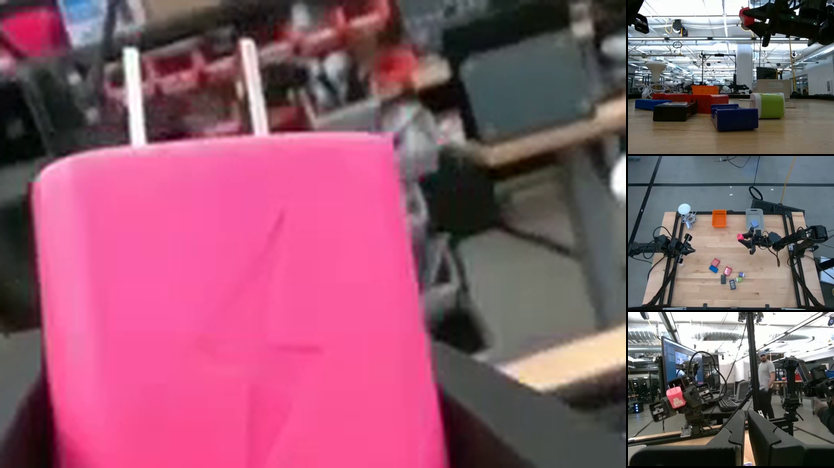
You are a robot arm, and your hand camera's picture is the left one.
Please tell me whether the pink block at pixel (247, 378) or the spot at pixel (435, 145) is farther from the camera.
The spot at pixel (435, 145)
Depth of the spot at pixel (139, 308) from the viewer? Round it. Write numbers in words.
Nine centimetres
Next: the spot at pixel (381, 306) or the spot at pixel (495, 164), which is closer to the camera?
The spot at pixel (381, 306)
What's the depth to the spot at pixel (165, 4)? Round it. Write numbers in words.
Two hundred twenty centimetres
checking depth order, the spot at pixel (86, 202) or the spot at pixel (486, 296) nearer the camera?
The spot at pixel (86, 202)
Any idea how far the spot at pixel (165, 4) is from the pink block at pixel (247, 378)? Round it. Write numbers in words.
Two hundred twenty centimetres
